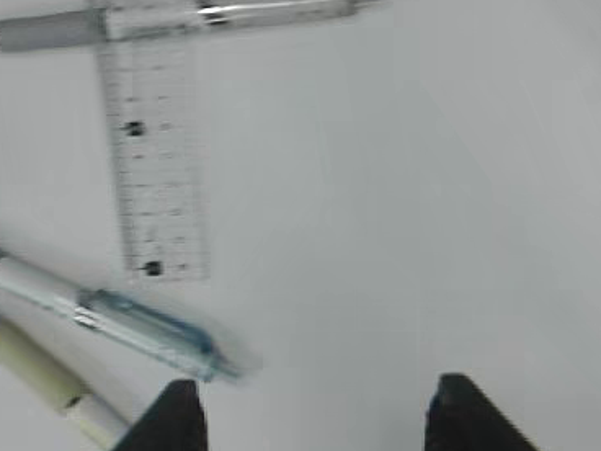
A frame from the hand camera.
**Is the green pen @ (95, 420) left or right of the robot hand? Reply in plain English.**
The green pen @ (95, 420)? left.

**How far sideways must you move the gripper to be aligned with the blue pen @ (40, 290)? A rough figure will do. Reply in plain English.**
Should be 9 cm to the left.

**Suppose you drive the end effector forward by 10 cm. Would you still come up short of the green pen @ (95, 420)?**
Yes.

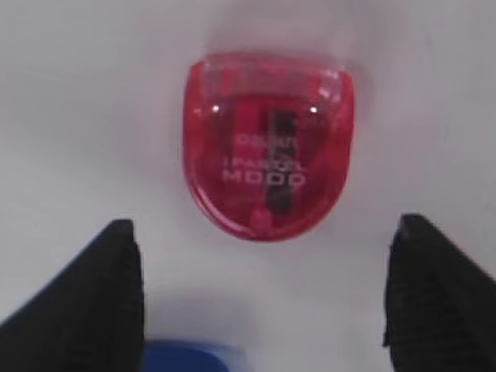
**Suppose you drive the end effector forward by 1 cm. Would you still come up short of the red translucent plastic pencil sharpener @ (268, 146)?**
Yes.

